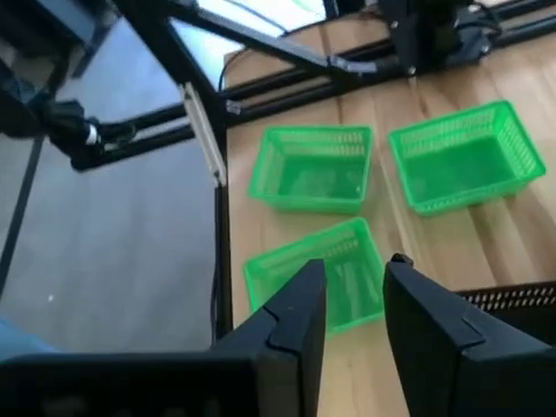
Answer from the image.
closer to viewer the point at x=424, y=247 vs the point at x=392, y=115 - The point at x=424, y=247.
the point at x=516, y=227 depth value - 41.1 centimetres.
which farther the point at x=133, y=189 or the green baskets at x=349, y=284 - The point at x=133, y=189.
